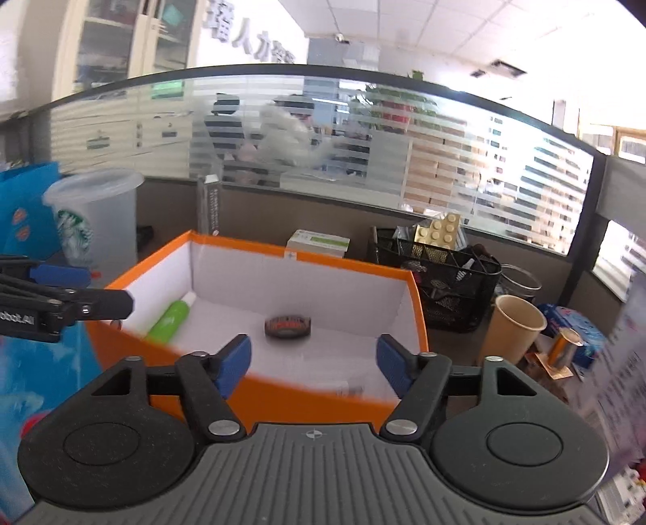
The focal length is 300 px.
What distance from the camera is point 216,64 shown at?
1970 millimetres

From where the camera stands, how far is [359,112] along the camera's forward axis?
0.422 meters

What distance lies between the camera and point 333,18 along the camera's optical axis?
3.024 metres

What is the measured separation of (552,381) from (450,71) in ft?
17.749

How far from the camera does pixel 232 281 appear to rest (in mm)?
390

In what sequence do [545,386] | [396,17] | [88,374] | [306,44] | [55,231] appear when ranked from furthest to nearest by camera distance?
[306,44], [396,17], [55,231], [88,374], [545,386]

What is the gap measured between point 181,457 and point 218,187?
0.462 meters

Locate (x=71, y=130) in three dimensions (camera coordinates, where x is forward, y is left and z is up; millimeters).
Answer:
(539, 627, 361)

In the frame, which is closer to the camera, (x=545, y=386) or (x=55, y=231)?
(x=545, y=386)

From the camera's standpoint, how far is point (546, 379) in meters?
0.221

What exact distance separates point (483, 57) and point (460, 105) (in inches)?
181.55

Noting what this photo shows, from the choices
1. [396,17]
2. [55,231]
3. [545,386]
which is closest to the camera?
[545,386]

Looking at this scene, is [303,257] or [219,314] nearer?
[303,257]

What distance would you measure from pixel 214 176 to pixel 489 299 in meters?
0.472

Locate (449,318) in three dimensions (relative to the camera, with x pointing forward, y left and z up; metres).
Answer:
(0.414, -0.206, -0.075)

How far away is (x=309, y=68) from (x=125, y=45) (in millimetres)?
930

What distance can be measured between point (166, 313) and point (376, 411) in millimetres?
284

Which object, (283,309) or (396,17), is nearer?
(283,309)

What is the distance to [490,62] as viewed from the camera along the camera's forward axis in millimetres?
3189

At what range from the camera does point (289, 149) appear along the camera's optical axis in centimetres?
47.2

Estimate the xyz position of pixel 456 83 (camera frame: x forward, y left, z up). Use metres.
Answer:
(3.974, -2.468, 3.128)

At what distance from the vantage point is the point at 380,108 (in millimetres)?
412

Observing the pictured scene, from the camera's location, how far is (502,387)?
71 mm
